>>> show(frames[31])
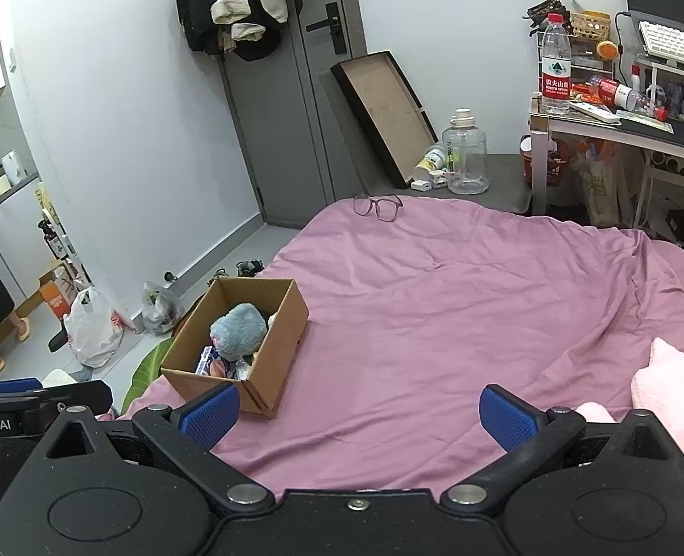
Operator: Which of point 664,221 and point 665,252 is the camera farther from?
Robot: point 664,221
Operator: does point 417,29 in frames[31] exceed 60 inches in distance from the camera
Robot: no
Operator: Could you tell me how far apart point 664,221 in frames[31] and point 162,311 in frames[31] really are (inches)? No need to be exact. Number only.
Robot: 73
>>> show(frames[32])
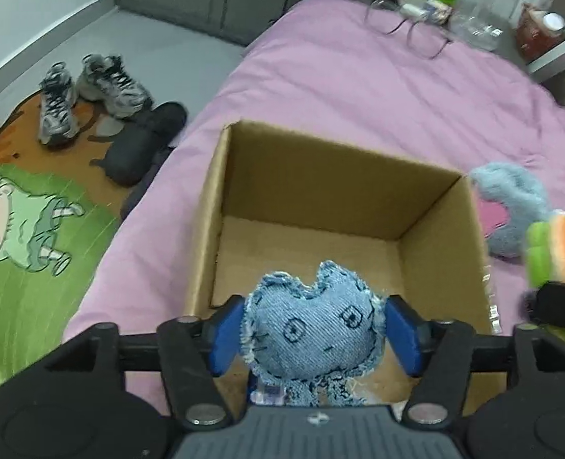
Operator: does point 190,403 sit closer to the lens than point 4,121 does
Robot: yes
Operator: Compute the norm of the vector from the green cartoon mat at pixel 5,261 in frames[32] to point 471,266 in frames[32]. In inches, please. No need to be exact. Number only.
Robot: 33
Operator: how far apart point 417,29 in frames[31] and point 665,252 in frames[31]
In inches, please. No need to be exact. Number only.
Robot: 40
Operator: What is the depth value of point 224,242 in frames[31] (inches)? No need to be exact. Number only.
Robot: 72
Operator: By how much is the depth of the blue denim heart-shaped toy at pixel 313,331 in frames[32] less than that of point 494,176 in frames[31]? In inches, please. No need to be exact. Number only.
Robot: 35
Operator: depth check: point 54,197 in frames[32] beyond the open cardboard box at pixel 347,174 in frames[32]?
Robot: yes
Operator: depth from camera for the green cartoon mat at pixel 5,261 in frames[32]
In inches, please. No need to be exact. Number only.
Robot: 26
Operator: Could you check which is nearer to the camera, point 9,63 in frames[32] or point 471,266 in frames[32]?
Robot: point 471,266 in frames[32]
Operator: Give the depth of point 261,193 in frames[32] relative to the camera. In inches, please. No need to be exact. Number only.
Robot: 10
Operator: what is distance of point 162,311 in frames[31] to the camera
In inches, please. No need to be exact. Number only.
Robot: 54
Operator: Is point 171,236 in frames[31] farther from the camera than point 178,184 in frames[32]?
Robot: yes
